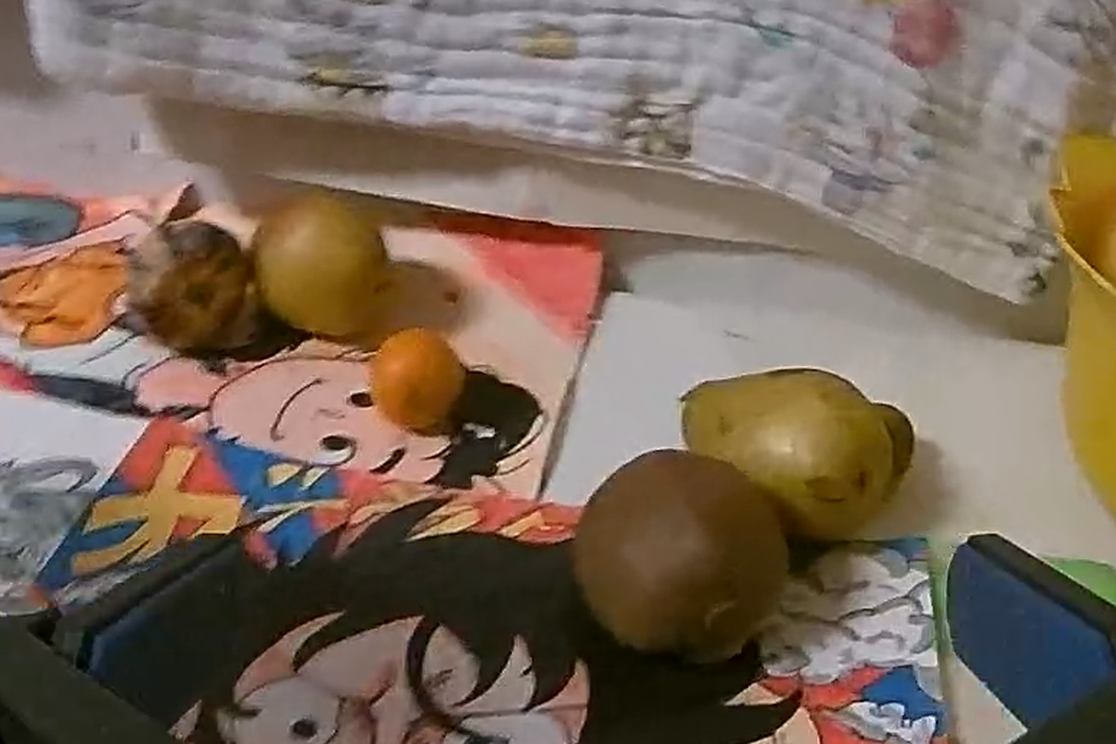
Operator: Roughly how far is the brown fruit located at (x=678, y=550) from the yellow-green fruit located at (x=831, y=452) in the actual scene in meters? Number only.
Robot: 0.061
Operator: How wide does the brown fruit located at (x=678, y=550) measure in meters? Number only.
Robot: 0.057
